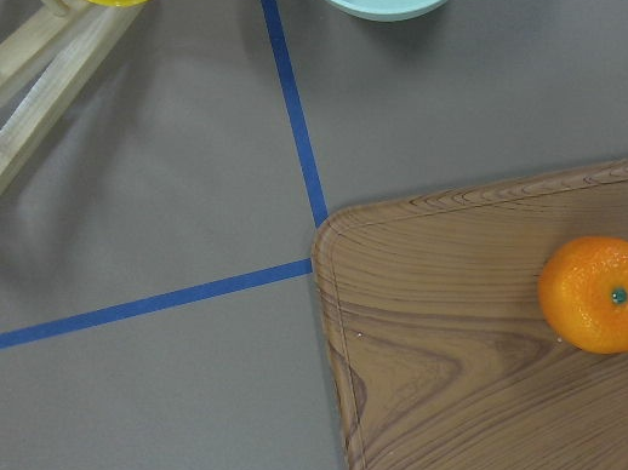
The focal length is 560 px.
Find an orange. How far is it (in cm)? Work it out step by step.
Pixel: (601, 285)
Opposite edges: (603, 236), (603, 353)
Size in pixels = 353 - 236 = 117 px
Physical size ≈ 6.8 cm
Distance = focal length · physical size / size in pixels = 560 · 6.8 / 117 = 32.5 cm
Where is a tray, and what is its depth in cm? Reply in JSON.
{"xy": [473, 412], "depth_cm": 36.2}
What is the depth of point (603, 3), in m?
0.387
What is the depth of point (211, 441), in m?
0.376
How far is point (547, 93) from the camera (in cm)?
38.5
